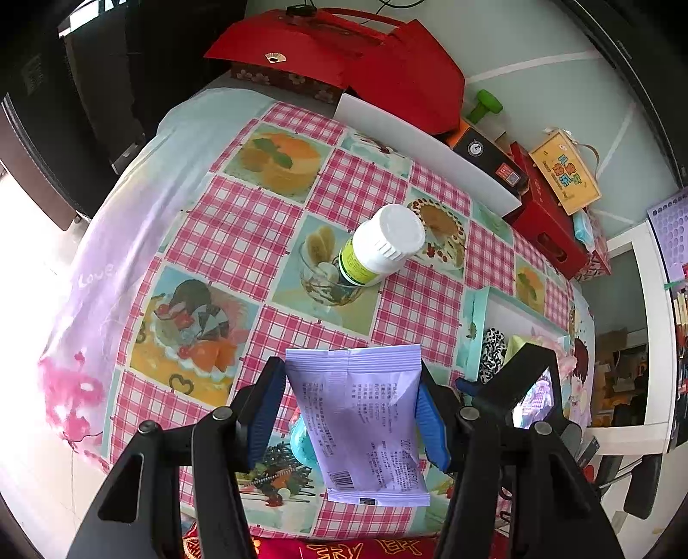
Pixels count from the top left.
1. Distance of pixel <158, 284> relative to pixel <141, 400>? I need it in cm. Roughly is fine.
My estimate is 12 cm.
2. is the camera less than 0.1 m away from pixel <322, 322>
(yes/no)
no
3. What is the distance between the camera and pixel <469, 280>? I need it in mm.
About 365 mm.
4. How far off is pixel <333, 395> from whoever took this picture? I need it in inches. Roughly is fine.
Roughly 4 in.
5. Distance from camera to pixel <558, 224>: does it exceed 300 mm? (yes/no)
yes
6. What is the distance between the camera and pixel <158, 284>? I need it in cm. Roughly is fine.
The depth is 23 cm.
